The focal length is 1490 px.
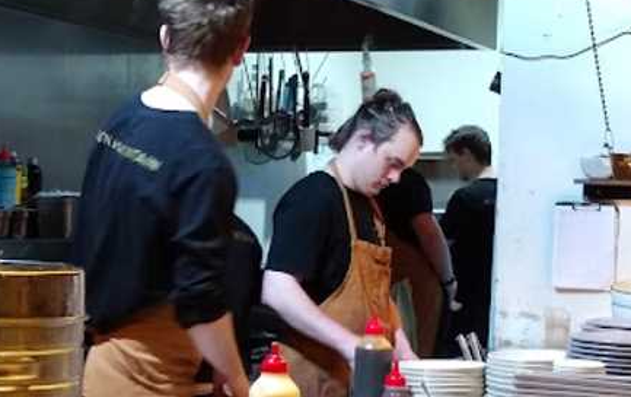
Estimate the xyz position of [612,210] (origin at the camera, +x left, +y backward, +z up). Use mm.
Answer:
(-1146, -5790, -48)

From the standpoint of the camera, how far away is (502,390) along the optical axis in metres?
3.05

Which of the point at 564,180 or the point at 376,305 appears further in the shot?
the point at 564,180

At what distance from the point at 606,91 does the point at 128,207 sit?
3382 mm

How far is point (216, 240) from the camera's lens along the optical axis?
115 inches

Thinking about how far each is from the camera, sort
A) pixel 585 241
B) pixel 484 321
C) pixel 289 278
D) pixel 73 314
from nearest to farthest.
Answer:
pixel 73 314
pixel 289 278
pixel 585 241
pixel 484 321

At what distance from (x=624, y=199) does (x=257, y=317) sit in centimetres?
150

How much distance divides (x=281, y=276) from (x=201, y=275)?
1.14m

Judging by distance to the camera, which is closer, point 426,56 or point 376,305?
point 376,305

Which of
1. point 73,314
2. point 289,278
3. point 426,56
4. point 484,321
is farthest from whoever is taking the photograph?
point 426,56

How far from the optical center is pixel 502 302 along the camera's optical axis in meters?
6.05

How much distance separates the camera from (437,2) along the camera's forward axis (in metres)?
6.39

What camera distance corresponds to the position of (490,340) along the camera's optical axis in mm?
6246

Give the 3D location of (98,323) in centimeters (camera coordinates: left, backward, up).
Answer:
(45, -309, -26)

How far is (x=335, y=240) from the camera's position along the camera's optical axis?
419cm

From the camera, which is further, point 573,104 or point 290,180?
point 290,180

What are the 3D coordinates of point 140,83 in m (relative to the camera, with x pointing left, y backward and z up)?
(0.75, -6.42, 0.49)

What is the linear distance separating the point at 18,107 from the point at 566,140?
7.14 ft

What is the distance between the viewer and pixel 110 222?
3.03m

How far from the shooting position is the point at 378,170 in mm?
4283

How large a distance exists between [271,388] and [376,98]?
2.02m

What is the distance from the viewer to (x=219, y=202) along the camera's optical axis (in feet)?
9.68

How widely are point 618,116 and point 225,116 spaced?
2080 mm
